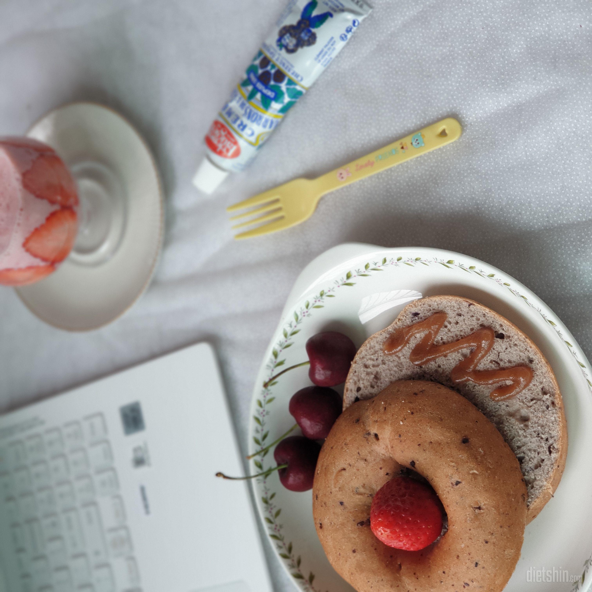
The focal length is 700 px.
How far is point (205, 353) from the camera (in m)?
0.398
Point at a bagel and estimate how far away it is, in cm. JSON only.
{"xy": [508, 413], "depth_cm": 31.3}
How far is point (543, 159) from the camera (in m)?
0.337
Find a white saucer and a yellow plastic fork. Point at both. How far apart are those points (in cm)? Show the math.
White saucer: at (139, 232), depth ≈ 40.1 cm
Yellow plastic fork: at (312, 190), depth ≈ 37.2 cm
Offset across the image ≈ 10.0 cm
Depth offset = 40.1 − 37.2 = 2.9 cm
Straight-line distance = √(offset across the image² + depth offset²) = √(10.0² + 2.9²) = 10.4 cm
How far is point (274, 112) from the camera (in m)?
0.363
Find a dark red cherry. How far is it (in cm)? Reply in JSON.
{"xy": [297, 462], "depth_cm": 35.2}
